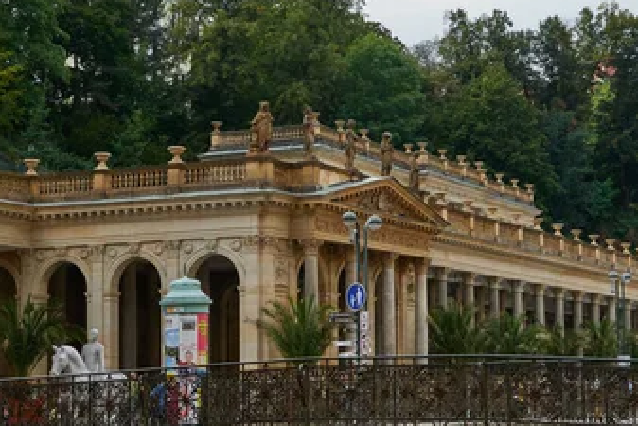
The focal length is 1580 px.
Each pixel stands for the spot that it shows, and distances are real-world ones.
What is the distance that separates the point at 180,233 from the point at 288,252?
360cm

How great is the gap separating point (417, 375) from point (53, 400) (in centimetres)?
537

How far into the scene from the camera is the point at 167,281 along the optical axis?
165 feet

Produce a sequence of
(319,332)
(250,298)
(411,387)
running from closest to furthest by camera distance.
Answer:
(411,387), (319,332), (250,298)

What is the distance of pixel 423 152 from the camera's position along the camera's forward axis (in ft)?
243

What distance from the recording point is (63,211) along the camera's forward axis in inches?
2030

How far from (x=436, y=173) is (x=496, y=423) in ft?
185

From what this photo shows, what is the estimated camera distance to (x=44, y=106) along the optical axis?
248 ft

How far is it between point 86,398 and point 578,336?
137 feet

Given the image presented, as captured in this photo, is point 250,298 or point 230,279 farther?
point 230,279

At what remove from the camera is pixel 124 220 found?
51.0m

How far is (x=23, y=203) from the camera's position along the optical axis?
51.5 metres

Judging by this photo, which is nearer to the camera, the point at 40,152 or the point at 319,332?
the point at 319,332

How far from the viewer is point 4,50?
70.2 metres

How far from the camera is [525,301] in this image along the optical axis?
77.6 metres

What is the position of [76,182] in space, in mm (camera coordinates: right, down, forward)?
(-8047, -1006, 52344)

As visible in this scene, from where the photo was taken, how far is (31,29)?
74905 millimetres

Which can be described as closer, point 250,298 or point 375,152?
point 250,298

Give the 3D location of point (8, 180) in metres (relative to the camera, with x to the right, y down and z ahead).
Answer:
(-10.15, -1.05, 51.50)

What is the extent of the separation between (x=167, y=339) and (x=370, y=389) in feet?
23.7

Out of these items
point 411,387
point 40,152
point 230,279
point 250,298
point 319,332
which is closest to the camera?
point 411,387

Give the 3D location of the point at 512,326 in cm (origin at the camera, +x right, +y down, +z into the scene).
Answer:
(642, 378, 5248)

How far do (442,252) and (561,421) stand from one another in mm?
45060
